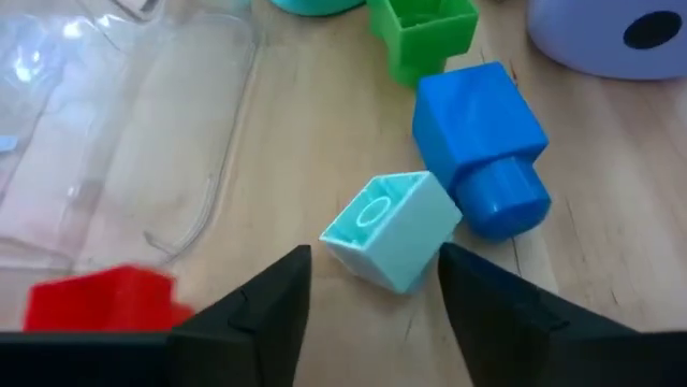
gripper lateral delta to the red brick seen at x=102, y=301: Left 7.3 cm.
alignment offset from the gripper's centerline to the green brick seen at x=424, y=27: Right 1.8 cm, then up 7.0 cm.
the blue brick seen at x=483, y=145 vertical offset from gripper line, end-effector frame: Up 3.3 cm.
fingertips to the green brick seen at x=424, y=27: 8.4 cm.
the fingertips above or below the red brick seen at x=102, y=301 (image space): Above.
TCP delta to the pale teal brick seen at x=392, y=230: Right 0.3 cm, then up 1.3 cm, then back 0.7 cm.
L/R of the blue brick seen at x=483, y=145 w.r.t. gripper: Right.
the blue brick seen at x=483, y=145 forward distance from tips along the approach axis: 1.3 cm.
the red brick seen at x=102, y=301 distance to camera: 8.8 cm.
